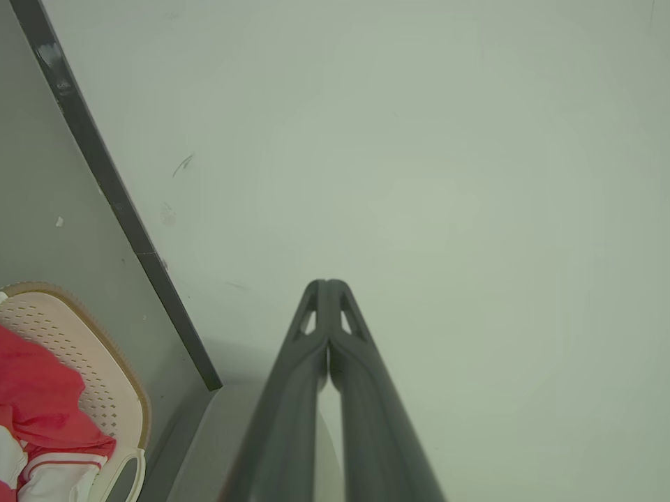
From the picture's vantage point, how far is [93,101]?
0.519 metres

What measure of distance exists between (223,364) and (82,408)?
1.367 ft

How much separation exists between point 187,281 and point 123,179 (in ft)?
0.786

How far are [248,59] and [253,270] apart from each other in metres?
0.381

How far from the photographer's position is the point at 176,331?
81.2cm

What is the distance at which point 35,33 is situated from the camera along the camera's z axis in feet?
1.514

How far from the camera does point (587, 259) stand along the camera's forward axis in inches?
21.43

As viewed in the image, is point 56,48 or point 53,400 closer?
point 53,400

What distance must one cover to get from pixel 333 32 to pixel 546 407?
32.92 inches

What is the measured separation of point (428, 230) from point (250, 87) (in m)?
0.350

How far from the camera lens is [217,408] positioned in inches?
25.09

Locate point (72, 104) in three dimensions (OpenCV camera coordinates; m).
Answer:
(-0.418, -0.234, 0.521)

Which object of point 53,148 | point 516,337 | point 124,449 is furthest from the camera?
point 516,337

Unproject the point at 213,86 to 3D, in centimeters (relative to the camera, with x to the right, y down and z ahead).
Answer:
(-18.0, -24.3, 49.3)

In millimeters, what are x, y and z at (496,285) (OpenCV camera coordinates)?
(276, 59, 588)

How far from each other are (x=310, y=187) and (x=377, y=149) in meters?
0.127

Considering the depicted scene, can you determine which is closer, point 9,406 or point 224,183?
point 9,406

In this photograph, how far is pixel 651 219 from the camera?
49.5 cm

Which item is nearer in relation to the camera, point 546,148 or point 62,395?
point 62,395

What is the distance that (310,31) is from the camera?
17.47 inches

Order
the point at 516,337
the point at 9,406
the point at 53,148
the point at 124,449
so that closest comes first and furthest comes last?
the point at 9,406, the point at 124,449, the point at 53,148, the point at 516,337

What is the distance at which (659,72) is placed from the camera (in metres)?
0.405

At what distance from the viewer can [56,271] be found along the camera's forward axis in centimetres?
51.7
